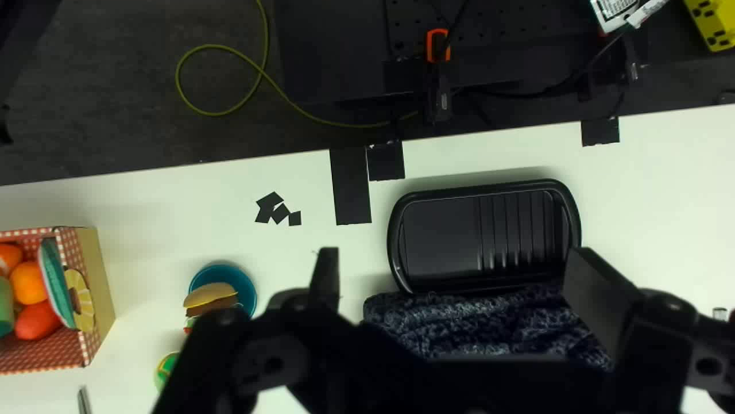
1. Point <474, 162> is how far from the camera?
Depth: 0.586 metres.
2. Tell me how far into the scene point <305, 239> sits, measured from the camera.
0.616 metres.
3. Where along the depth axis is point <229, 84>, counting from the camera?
It's roughly 1.402 metres from the lens.
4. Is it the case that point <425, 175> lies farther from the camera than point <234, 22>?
nope
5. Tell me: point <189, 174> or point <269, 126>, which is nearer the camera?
Point <189, 174> is nearer the lens.
